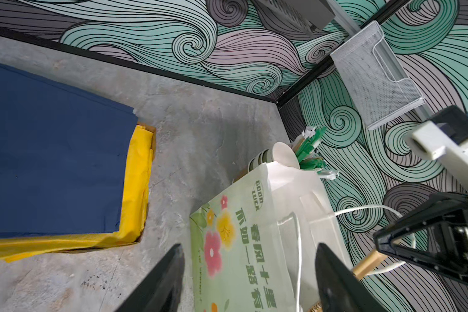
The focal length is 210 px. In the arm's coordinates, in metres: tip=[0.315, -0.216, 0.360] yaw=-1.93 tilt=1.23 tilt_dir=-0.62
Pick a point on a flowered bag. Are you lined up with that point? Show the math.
Flowered bag: at (240, 276)
Where the gripper would land if lowered straight down: (107, 296)
Offset right in the image ≈ 0.132 m
Offset up in the image ≈ 0.018 m
Image right, in the arm's axes = (cos(yaw), sin(yaw)) = (cos(-1.93), sin(-1.93)) = (-0.352, -0.936)
Image up, in the arm's axes = (-sin(yaw), cos(yaw)) = (0.936, -0.352)
Move = offset right * image right + offset up * image up = 0.132 * (-0.352, -0.936) + 0.018 * (0.936, -0.352) = (-0.030, -0.130) m
New position = tip + move = (0.315, -0.216) + (-0.030, -0.130) = (0.285, -0.346) m
Length of the move = sqrt((-0.030)^2 + (-0.130)^2) = 0.133 m
Lined up (within 0.02 m)? 0.133 >= 0.02, so no
